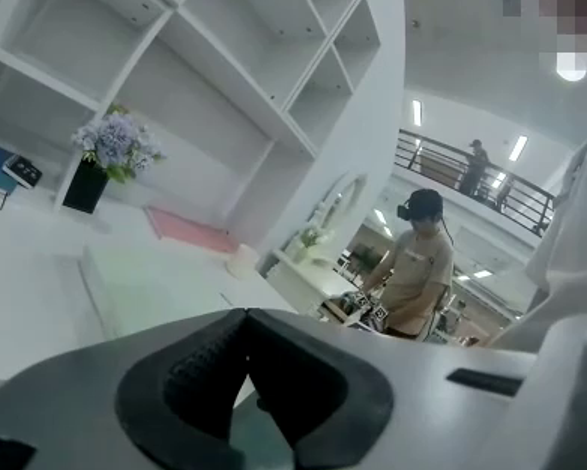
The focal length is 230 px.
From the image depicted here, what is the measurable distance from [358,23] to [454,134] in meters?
4.777

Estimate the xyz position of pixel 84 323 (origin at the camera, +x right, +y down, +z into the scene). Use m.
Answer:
(-0.270, 0.133, 0.221)

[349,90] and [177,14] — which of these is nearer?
[177,14]

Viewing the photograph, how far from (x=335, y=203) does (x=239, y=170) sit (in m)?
1.053

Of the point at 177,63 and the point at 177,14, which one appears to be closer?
the point at 177,14

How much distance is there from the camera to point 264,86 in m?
0.653

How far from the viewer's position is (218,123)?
28.92 inches

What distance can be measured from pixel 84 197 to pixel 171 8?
46.5cm

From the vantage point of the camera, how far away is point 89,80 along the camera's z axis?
34.8cm

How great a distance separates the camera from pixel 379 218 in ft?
15.288

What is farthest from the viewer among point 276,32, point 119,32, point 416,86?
point 416,86

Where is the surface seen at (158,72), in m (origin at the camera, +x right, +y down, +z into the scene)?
(-0.385, -0.477, 0.482)

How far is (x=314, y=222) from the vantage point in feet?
5.168

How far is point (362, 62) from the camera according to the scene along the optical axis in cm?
82.6

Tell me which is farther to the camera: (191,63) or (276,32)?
(276,32)

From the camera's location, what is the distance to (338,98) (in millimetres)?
852

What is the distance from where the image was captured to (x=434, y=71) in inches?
147.25

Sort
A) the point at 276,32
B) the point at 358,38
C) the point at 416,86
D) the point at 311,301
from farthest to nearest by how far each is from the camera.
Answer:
the point at 416,86 → the point at 311,301 → the point at 358,38 → the point at 276,32

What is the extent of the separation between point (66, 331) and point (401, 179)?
5041 millimetres

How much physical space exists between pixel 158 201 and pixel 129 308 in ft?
1.915

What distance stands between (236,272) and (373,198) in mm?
2060

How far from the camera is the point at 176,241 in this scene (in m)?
0.639

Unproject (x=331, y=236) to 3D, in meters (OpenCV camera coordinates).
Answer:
(0.322, 0.015, 1.978)
